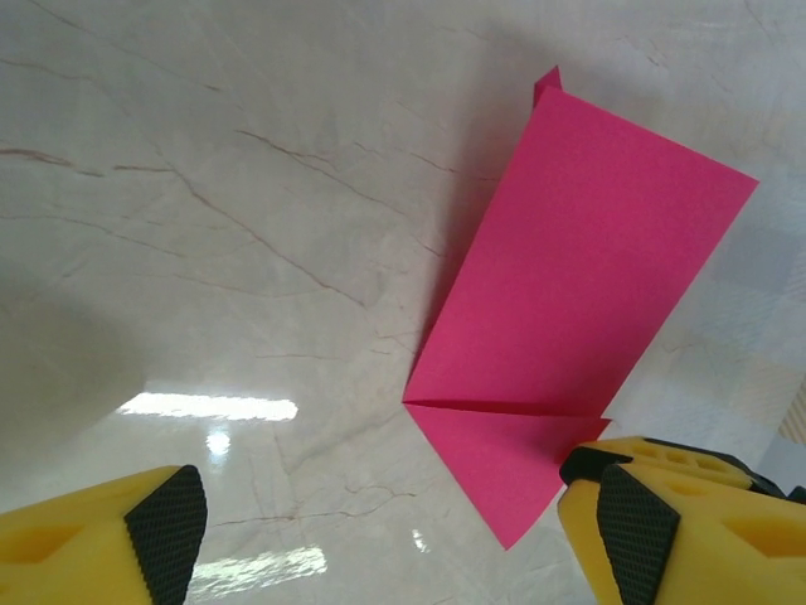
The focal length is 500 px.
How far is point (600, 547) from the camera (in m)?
0.15
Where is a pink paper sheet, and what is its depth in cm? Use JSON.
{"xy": [606, 217], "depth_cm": 14.3}
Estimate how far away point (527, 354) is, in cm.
16.4
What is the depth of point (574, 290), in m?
0.15
